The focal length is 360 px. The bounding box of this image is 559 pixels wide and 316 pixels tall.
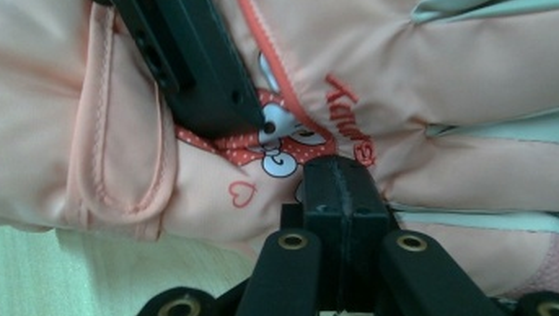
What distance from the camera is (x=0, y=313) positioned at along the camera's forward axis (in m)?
0.13

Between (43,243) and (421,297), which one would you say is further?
(43,243)

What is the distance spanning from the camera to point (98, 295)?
0.13 metres

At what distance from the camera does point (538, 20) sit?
0.09 metres

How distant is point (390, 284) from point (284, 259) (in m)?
0.02

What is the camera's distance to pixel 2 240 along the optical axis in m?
0.14

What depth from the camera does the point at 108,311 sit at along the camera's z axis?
0.13m

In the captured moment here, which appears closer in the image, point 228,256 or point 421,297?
point 421,297

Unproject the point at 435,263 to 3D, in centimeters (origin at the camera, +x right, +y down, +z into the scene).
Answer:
(2.8, 1.9, 6.2)

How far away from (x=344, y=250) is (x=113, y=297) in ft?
0.31

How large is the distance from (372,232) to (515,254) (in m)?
0.05

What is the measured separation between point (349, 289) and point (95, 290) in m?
0.10

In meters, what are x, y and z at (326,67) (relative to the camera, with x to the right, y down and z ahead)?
(0.014, -0.026, 0.101)

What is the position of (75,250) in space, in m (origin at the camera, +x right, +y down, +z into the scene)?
(-0.078, 0.035, 0.138)

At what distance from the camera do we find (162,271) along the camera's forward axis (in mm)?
130

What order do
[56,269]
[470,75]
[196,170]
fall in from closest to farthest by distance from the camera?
[470,75]
[196,170]
[56,269]

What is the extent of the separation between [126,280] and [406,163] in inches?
4.16

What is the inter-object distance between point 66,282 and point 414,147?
0.13 m

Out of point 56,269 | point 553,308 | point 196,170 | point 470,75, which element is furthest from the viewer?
point 56,269

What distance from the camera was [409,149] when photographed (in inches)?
3.79

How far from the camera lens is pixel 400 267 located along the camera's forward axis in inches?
2.41

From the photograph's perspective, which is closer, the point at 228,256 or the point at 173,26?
the point at 173,26

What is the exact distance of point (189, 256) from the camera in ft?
0.43
